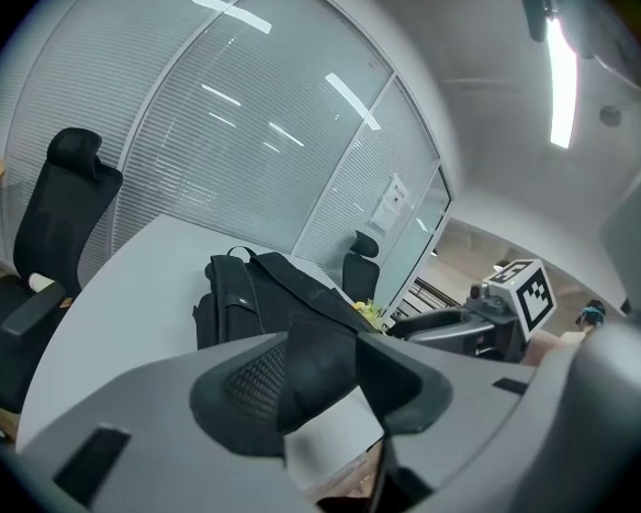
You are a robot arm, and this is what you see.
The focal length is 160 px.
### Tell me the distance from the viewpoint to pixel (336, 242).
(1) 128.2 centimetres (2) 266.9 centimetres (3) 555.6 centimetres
(1) 128.2 centimetres

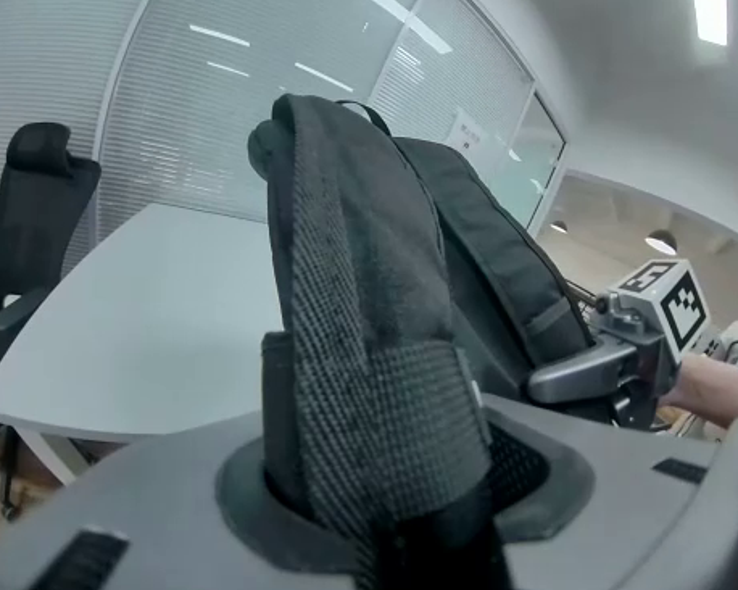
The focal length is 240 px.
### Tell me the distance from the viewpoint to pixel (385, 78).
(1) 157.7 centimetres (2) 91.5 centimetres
(2) 91.5 centimetres

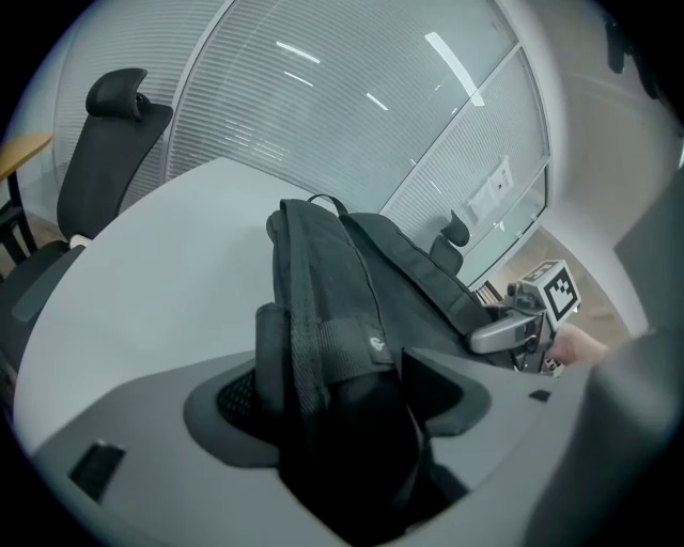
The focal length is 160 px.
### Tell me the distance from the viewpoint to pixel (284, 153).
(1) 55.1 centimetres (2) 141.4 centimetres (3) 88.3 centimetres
(1) 55.1 centimetres

